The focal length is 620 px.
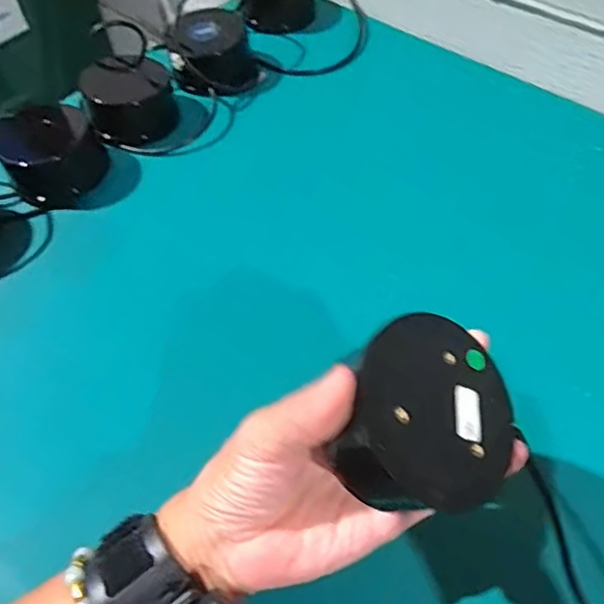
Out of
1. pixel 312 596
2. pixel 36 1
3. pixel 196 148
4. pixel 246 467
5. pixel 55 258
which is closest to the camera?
pixel 246 467

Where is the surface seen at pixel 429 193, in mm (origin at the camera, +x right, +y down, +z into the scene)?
(105, -88, 512)

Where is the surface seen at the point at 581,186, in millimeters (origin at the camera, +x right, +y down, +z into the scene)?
(220, -90, 484)

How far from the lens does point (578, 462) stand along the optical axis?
0.338 m

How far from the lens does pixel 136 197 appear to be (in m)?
0.492

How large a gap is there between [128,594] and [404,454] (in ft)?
0.427

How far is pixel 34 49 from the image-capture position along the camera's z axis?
933 millimetres

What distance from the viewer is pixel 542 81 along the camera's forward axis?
53.8cm

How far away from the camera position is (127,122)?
1.700 ft

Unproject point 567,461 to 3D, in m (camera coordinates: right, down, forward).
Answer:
(0.152, 0.091, 0.339)

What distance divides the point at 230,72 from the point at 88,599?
0.446m

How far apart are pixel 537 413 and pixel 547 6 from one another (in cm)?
34.2

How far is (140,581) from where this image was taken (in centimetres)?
24.8

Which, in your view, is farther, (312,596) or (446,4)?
(446,4)

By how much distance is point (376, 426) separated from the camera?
209mm

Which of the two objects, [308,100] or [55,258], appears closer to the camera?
[55,258]

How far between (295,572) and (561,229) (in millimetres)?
353

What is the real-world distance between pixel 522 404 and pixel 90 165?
0.365 metres

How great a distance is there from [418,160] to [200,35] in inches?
8.13

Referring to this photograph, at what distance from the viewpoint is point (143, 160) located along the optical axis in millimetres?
506

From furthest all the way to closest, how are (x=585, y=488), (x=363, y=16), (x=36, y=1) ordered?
(x=36, y=1)
(x=363, y=16)
(x=585, y=488)

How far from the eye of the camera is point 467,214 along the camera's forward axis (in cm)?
50.4

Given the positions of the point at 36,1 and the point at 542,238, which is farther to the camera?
the point at 36,1
